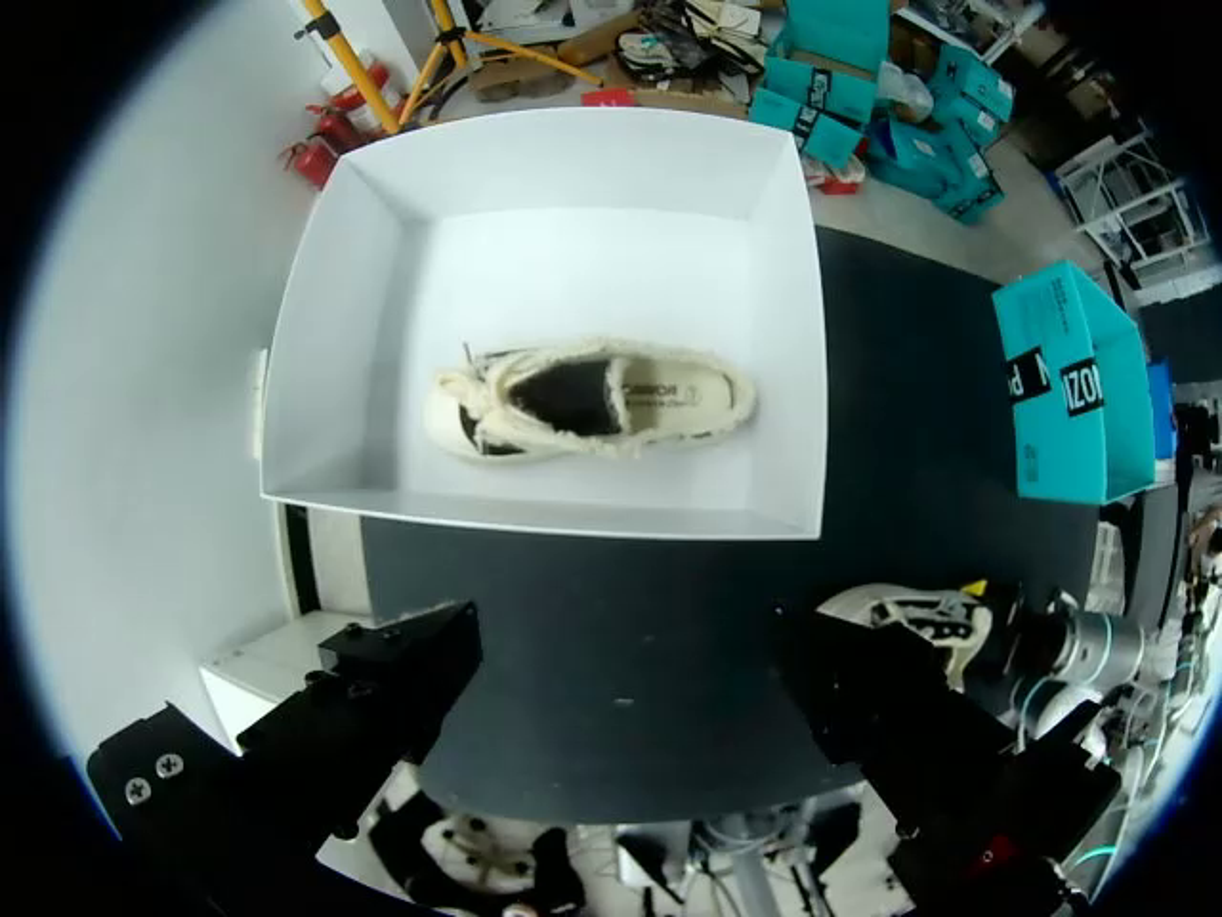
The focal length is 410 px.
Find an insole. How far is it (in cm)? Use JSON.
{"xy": [673, 396], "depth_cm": 32.0}
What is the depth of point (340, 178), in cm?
21.5
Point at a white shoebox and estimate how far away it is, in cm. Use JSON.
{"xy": [554, 224], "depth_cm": 33.8}
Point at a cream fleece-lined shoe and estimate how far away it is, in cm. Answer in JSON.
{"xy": [596, 396], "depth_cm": 27.6}
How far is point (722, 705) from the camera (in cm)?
34.8
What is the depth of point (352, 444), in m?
0.322
